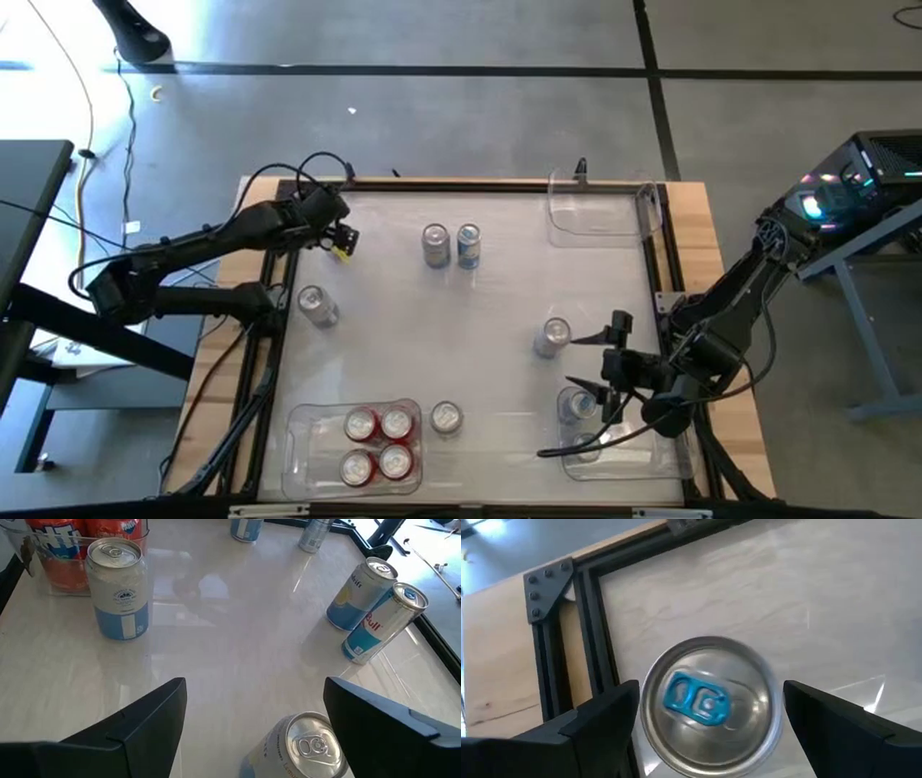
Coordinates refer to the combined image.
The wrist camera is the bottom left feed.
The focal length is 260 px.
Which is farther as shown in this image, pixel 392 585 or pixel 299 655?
pixel 299 655

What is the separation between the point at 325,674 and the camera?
40.8 centimetres

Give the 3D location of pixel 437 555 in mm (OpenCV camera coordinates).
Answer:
(2521, -1138, 3123)

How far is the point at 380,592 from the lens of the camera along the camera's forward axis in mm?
397

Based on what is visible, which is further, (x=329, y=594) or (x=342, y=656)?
(x=329, y=594)

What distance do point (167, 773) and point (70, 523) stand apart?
341mm

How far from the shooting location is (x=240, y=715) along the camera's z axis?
0.335 meters

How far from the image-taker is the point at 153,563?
47.6 centimetres

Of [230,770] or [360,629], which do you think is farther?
[360,629]

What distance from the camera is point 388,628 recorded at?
0.371 m

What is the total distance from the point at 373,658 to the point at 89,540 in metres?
0.466

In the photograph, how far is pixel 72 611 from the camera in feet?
1.224

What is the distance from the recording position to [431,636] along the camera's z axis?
1.694ft

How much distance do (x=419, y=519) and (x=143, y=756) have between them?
4920 mm

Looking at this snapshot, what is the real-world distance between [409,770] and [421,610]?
364 mm

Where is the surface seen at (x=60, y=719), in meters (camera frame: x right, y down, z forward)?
(-0.183, 0.077, 0.285)

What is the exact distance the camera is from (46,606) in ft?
1.211

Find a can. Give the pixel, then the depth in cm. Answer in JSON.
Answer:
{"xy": [302, 752], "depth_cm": 19.3}
